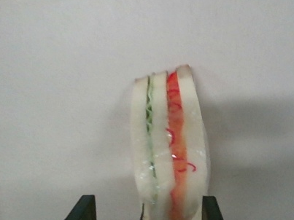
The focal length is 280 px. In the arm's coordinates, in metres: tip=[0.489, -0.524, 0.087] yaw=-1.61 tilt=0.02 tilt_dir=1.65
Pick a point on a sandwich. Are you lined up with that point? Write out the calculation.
Sandwich: pixel (167, 172)
Going straight down, the gripper lands at: (152, 196)
Gap right in the picture ≈ 0.009 m
Gap up in the picture ≈ 0.014 m
Picture right, in the arm's axes = (cos(yaw), sin(yaw)) = (cos(-1.61), sin(-1.61)) = (-0.039, -0.999)
Picture up, in the arm's axes = (-sin(yaw), cos(yaw)) = (0.999, -0.039)
Move = gap right × picture right + gap up × picture up = 0.009 × (-0.039, -0.999) + 0.014 × (0.999, -0.039) = (0.014, -0.010) m
New position = tip + move = (0.489, -0.524) + (0.014, -0.010) = (0.503, -0.534) m
Length of the move = √(0.014² + (-0.010)²) = 0.017 m
Lined up (within 0.02 m)? 0.017 < 0.02, so yes
